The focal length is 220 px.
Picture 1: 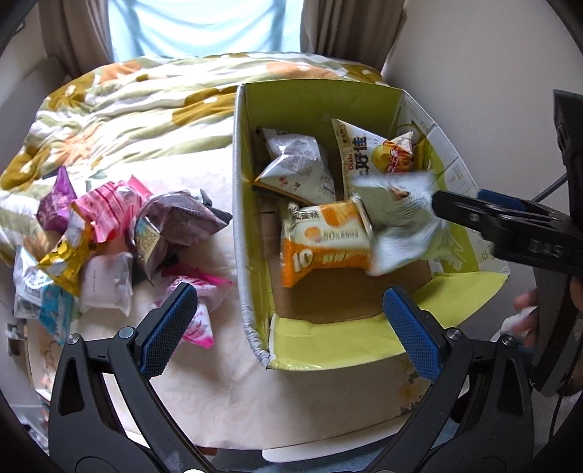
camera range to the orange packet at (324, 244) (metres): 0.218
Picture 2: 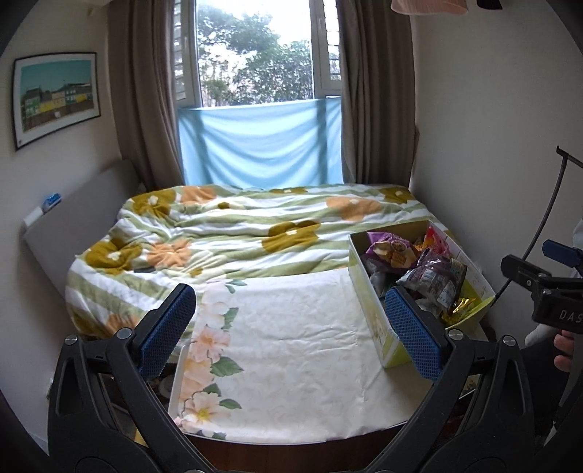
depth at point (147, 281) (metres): 0.796
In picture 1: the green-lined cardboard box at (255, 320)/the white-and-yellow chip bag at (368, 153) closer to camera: green-lined cardboard box
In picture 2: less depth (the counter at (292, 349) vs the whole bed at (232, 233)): counter
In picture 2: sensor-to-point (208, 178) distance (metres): 1.685
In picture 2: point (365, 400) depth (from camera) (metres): 0.290
